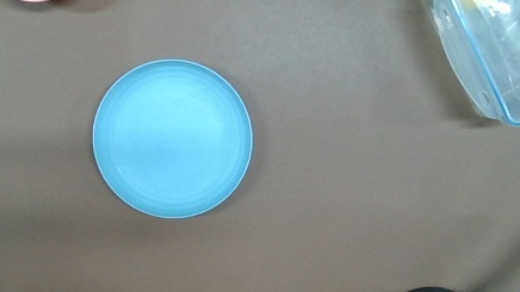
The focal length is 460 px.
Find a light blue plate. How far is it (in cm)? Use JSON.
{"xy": [172, 124], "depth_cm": 59.6}
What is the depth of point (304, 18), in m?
0.566
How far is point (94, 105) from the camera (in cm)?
59.5
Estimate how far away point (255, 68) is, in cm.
58.0
